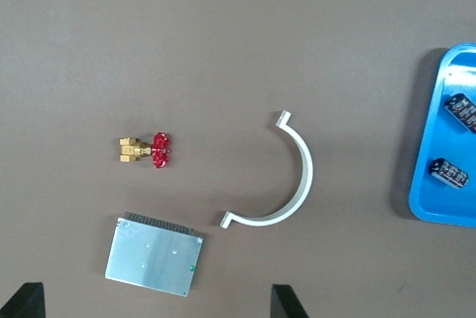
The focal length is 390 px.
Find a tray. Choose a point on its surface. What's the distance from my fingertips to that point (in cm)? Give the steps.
Where the fingertips would meet: at (157, 305), depth ~ 16.4 cm
Tray: at (468, 67), depth ~ 57.0 cm
Forward = object depth - fingertip depth = 57.0 - 16.4 = 40.6 cm
Right of the fingertips ~ 44.0 cm
Down from the fingertips ~ -20.2 cm
Total distance = sqrt(forward**2 + right**2 + down**2) = sqrt(40.6**2 + 44.0**2 + (-20.2)**2) = 63.2 cm
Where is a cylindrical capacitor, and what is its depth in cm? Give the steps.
Pixel: (450, 175)
Edges: (431, 163), (465, 184)
Apparent size = sqrt((465 - 431)**2 + (184 - 163)**2) = 40 px
Physical size ~ 5.6 cm
Distance = focal length * physical size / apparent size = 390 * 5.6 / 40 = 54.6 cm
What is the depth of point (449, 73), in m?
0.572
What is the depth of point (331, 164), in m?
0.595
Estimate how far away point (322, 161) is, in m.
0.594
